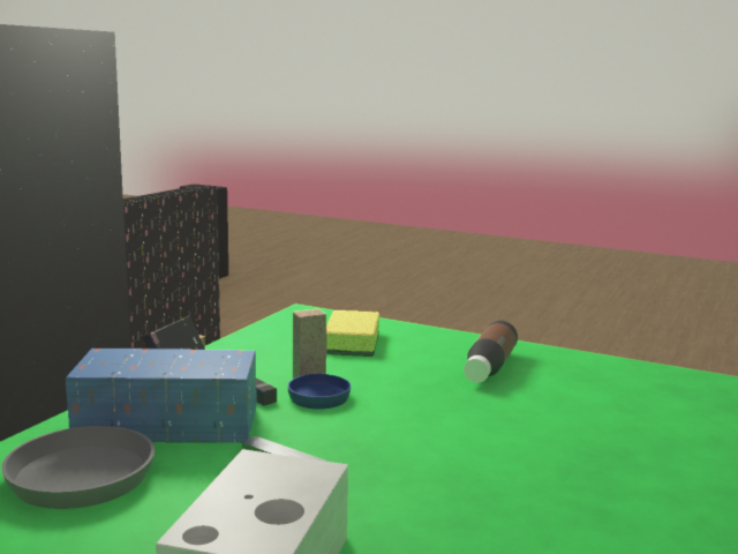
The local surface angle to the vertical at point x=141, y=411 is 0°.
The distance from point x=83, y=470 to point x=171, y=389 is 10.9 cm.
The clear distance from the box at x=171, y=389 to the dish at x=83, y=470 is 0.5 cm.
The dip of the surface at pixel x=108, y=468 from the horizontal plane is 0°.
